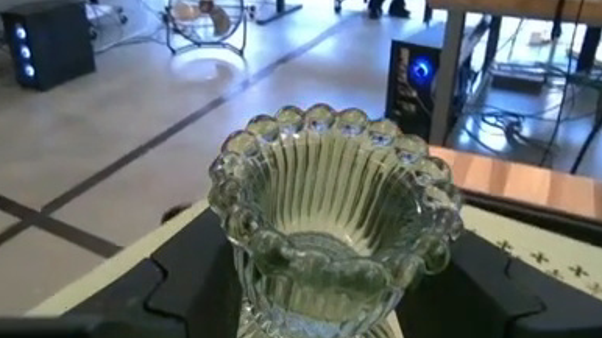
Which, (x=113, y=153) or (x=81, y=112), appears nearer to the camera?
(x=113, y=153)

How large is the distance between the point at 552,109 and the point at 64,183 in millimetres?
2333

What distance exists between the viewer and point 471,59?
2.406 meters

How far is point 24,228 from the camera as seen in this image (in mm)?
1882

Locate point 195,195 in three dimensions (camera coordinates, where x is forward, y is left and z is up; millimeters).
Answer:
(2096, 441, -108)

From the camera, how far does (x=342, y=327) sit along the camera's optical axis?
0.276 feet

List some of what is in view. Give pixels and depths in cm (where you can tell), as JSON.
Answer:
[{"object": "pale green glass holder", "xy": [332, 198]}, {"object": "scalloped cup", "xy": [304, 306], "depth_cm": 7.8}]

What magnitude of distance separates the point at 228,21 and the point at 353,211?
12.217 ft

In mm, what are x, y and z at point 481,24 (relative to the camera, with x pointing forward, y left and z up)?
(2302, -817, 662)

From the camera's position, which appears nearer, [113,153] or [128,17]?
[113,153]

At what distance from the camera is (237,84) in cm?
317.0

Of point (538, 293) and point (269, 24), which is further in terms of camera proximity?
point (269, 24)

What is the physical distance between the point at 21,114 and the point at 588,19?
2.770 metres

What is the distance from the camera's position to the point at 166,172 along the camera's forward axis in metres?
2.243

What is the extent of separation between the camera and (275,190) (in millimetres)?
88

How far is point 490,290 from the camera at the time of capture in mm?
68

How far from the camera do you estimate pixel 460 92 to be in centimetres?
222.5
